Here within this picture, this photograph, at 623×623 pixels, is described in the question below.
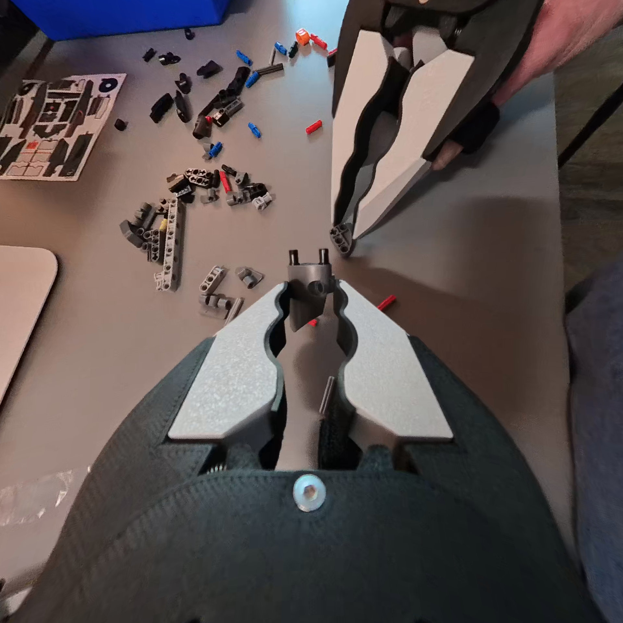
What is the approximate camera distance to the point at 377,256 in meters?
0.188

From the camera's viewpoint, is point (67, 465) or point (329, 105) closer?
point (67, 465)

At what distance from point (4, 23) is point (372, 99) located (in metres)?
0.554

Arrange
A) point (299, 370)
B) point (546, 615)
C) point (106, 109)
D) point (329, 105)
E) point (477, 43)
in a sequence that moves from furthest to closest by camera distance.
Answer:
point (106, 109)
point (329, 105)
point (299, 370)
point (477, 43)
point (546, 615)

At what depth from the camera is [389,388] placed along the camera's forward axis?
7.4 cm

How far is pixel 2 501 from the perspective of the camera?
18.8 cm

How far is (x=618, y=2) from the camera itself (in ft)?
0.394

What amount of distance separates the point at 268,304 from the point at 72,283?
0.230 metres

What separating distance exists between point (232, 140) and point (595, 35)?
247mm

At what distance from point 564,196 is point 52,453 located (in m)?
1.729

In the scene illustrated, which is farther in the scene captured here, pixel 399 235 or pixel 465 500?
pixel 399 235

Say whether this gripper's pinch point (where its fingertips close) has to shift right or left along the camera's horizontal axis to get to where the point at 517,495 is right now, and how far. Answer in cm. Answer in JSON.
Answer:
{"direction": "right", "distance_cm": 4.1}

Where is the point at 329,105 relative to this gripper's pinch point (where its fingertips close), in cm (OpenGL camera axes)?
(1.6, 17.1, -8.5)

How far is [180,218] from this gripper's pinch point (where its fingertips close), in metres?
0.153

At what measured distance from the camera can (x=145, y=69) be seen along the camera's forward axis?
0.994ft

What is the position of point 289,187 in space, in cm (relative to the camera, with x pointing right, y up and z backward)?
(-1.8, 10.4, -21.9)

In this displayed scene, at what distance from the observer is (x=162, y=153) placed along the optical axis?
0.259 m

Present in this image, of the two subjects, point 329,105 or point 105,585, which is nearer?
point 105,585

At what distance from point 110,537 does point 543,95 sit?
1.088 feet

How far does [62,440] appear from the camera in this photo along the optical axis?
19.3 cm

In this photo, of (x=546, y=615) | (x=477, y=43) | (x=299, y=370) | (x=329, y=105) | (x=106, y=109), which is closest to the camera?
(x=546, y=615)

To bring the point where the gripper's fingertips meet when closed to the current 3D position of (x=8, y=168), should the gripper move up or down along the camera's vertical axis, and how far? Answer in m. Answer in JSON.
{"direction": "up", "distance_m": 0.147}

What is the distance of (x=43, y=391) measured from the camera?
0.207 meters

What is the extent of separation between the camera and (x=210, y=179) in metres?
0.232

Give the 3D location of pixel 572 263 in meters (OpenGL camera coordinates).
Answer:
(1.065, 0.196, -1.065)

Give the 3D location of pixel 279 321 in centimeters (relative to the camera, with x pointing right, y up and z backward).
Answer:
(-1.3, -0.4, -10.2)

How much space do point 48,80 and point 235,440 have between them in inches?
20.86
